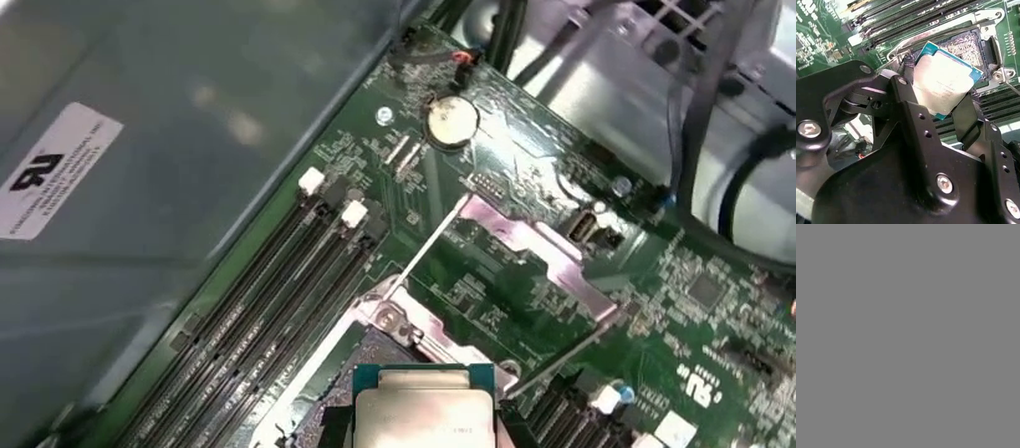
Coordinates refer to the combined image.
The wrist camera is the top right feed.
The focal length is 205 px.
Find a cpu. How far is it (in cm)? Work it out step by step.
Pixel: (945, 80)
Opposite edges: (914, 68), (963, 96)
Apparent size = √((963 - 914)² + (96 - 68)²) = 56 px
Physical size ≈ 4.1 cm
Distance from the camera = focal length · physical size / apparent size = 205 · 4.1 / 56 = 15.0 cm
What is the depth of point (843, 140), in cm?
26.2
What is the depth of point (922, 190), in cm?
5.9
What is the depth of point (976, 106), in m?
0.139
